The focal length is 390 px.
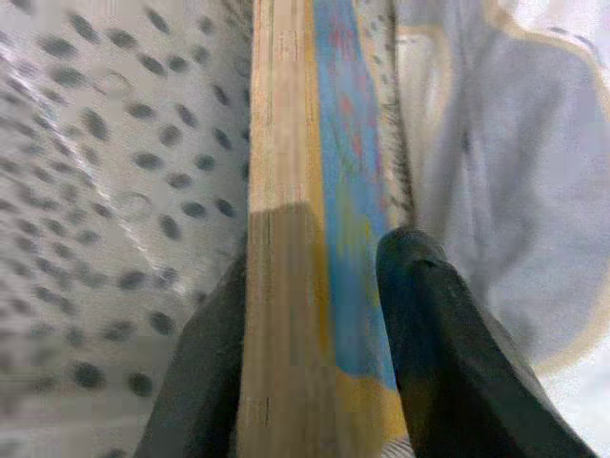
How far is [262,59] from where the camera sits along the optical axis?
0.288 feet

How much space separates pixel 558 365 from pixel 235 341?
15.9 centimetres

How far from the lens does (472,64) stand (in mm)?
228

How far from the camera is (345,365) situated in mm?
83

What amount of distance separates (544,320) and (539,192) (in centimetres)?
5.9

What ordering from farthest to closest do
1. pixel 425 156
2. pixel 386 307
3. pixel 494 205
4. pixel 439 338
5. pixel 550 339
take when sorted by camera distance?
pixel 425 156
pixel 494 205
pixel 550 339
pixel 386 307
pixel 439 338

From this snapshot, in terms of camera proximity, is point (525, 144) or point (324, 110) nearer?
point (324, 110)

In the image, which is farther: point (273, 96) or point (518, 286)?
point (518, 286)

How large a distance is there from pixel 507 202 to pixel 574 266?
43 mm

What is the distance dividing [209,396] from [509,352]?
48 millimetres

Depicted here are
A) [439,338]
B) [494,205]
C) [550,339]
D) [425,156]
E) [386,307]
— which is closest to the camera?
[439,338]

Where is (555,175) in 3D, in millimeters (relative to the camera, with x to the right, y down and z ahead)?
(114, -25, 178)

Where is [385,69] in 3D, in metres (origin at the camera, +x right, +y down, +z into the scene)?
(0.049, -0.102, 0.247)

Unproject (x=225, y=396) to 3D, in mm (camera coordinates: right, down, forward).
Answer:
(-13, 26, 59)

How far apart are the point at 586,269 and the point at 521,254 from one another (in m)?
0.026

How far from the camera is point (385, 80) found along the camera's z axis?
0.245 meters

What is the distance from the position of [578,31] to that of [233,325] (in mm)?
218

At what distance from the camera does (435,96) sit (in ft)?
0.817

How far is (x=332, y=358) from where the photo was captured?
7.3 cm

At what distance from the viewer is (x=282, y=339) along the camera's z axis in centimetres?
6.2

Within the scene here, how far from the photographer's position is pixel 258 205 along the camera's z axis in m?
0.073

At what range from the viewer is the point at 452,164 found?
231 mm

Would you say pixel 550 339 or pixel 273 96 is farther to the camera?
pixel 550 339
